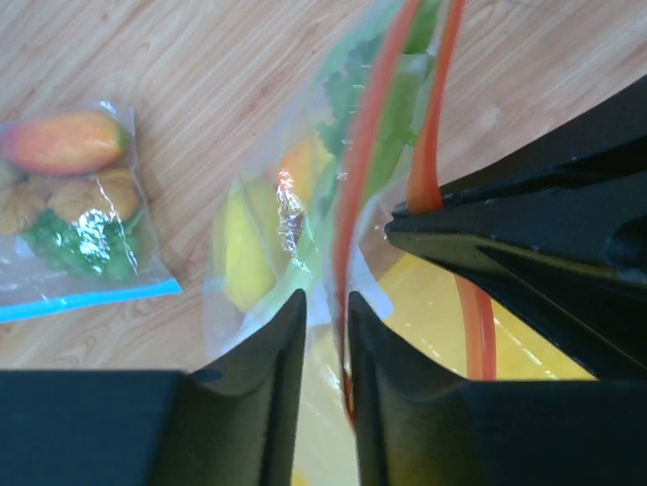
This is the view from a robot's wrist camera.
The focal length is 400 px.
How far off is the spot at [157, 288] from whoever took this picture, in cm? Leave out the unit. 34
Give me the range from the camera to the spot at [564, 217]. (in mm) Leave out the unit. 68
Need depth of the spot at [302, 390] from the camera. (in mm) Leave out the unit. 343
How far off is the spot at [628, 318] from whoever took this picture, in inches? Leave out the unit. 3
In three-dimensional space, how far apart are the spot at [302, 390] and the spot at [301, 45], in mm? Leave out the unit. 300
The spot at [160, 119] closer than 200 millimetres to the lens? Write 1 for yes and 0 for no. 0
